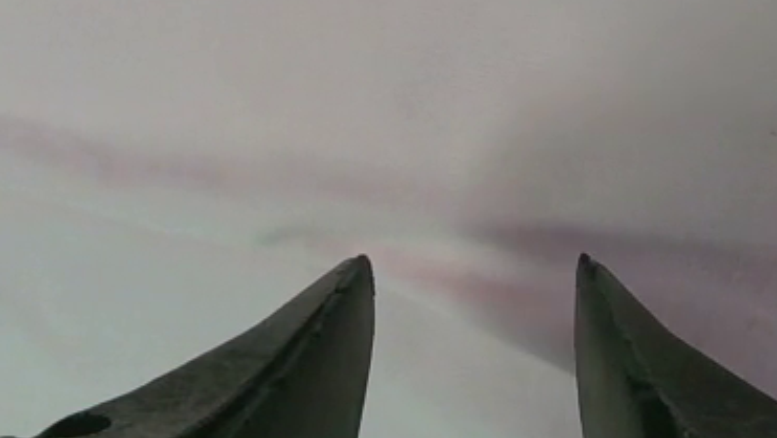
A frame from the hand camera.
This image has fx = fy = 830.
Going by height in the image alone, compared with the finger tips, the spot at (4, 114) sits higher.
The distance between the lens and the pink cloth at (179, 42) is 19.4 centimetres.
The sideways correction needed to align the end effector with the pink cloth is 7.1 centimetres left.
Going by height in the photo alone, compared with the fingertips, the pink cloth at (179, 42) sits higher.
